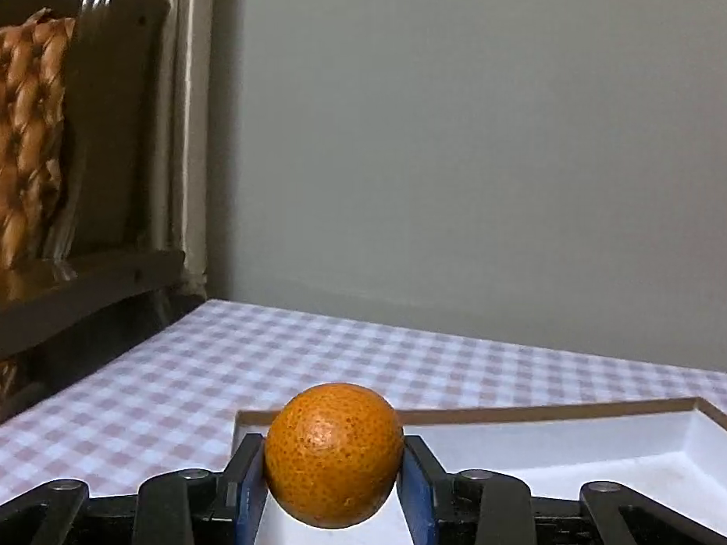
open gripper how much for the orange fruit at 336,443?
3.3 cm.

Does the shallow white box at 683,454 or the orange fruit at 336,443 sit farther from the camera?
The shallow white box.

